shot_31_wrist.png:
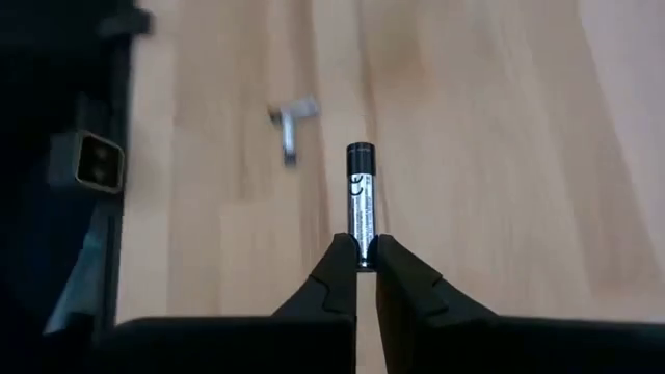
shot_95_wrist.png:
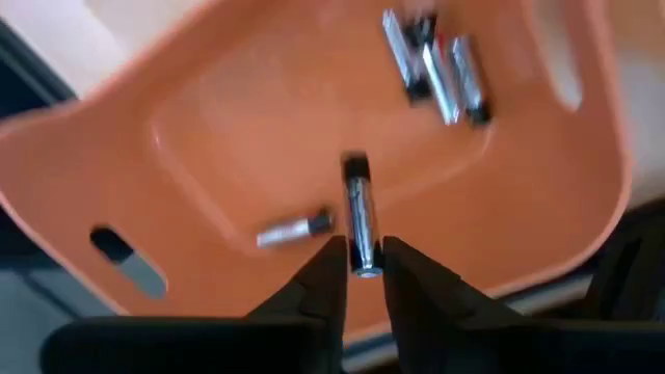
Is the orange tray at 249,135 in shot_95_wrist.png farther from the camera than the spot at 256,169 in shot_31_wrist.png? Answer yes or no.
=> No.
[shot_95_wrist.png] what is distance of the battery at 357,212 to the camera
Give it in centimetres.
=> Approx. 10.8 cm.
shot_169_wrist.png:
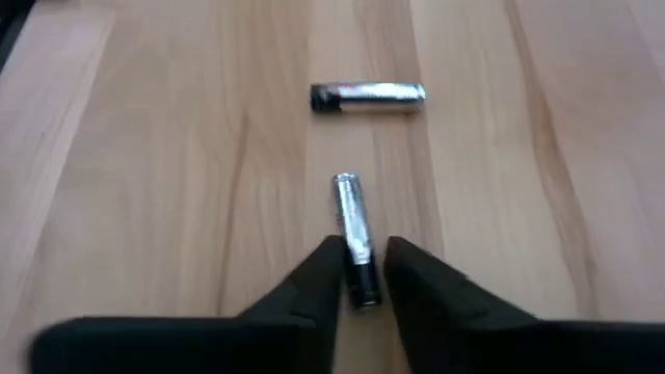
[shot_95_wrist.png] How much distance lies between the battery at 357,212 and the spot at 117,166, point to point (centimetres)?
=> Approx. 12.9 cm.
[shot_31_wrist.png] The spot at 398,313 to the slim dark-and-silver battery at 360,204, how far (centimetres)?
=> Approx. 4.0 cm.
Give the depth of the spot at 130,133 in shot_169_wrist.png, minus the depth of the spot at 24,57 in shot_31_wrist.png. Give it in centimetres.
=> -23.2 cm.
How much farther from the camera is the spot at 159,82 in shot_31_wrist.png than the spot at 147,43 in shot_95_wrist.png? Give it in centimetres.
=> 14.9 cm.
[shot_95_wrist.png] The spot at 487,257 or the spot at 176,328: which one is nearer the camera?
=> The spot at 176,328.
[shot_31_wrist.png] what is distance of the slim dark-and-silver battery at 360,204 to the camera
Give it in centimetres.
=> Approx. 10.4 cm.
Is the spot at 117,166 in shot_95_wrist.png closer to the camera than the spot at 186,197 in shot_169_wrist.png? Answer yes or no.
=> No.
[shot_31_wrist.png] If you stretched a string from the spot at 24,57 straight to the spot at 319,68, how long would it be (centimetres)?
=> Approx. 31.0 cm.
